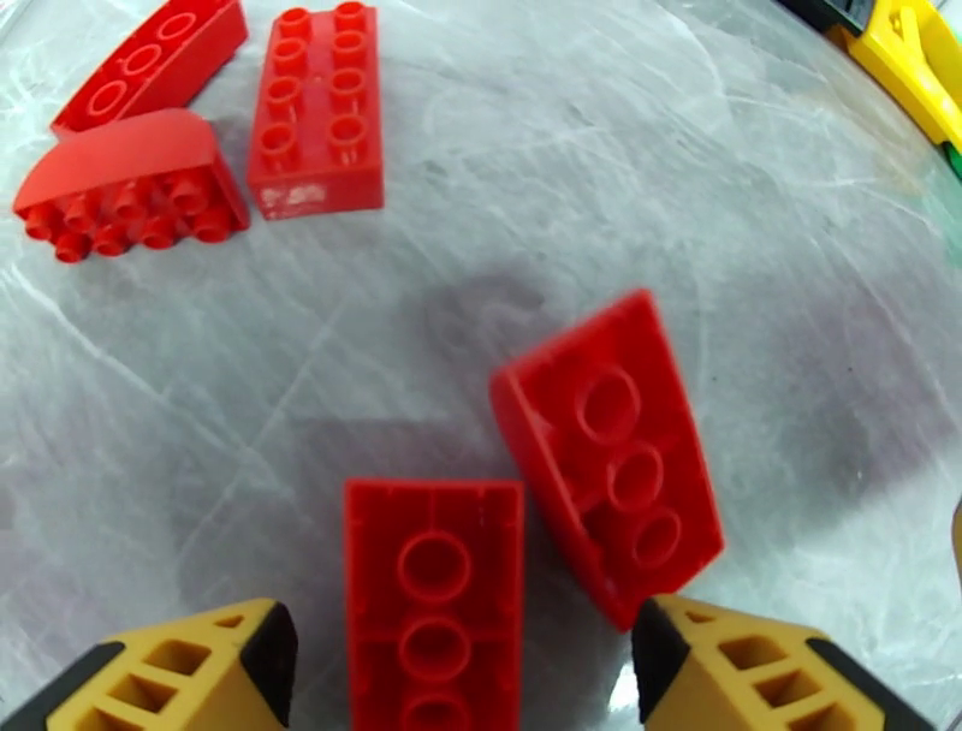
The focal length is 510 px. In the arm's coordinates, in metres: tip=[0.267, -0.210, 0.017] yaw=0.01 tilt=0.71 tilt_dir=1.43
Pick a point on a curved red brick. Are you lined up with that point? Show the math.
Curved red brick: at (607, 458)
Going straight down, the gripper lands at: (480, 624)
Gap right in the image ≈ 0.022 m
Gap up in the image ≈ 0.032 m
Image right, in the arm's axes = (cos(yaw), sin(yaw)) = (cos(0.01), sin(0.01)) = (1.000, 0.010)
Image up, in the arm's axes = (-sin(yaw), cos(yaw)) = (-0.010, 1.000)
Move = gap right × image right + gap up × image up = 0.022 × (1.000, 0.010) + 0.032 × (-0.010, 1.000) = (0.022, 0.032) m
Target = tip + move = (0.267, -0.210) + (0.022, 0.032) = (0.289, -0.178) m
Distance to move = √(0.022² + 0.032²) = 0.039 m
Lined up (within 0.02 m)? 0.039 ≥ 0.02, so no
